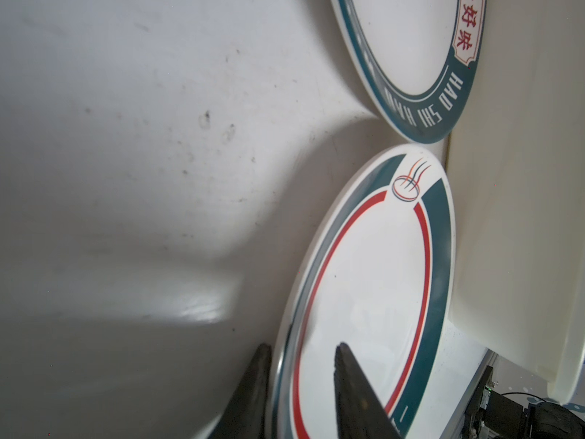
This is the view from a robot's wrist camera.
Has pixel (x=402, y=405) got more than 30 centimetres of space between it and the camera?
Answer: no
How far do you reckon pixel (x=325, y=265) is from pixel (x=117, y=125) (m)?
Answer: 0.080 metres
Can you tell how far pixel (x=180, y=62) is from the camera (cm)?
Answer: 6.1 centimetres
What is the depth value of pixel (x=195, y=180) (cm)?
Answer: 6.8 centimetres
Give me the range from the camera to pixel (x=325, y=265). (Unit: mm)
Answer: 103 millimetres
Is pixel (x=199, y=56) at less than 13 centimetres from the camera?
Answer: yes
